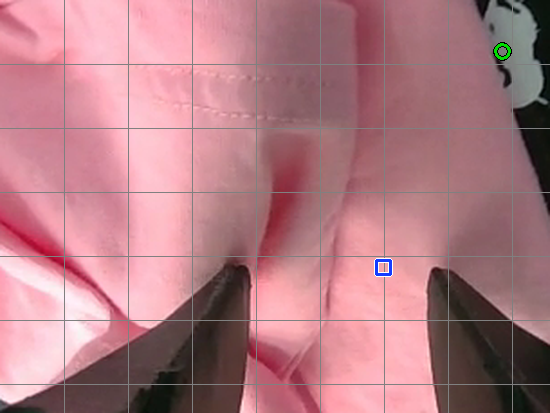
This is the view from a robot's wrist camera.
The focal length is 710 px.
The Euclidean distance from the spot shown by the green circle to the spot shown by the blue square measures 5.6 cm.
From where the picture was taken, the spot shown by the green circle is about 12.7 cm away.
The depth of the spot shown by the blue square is 15.8 cm.
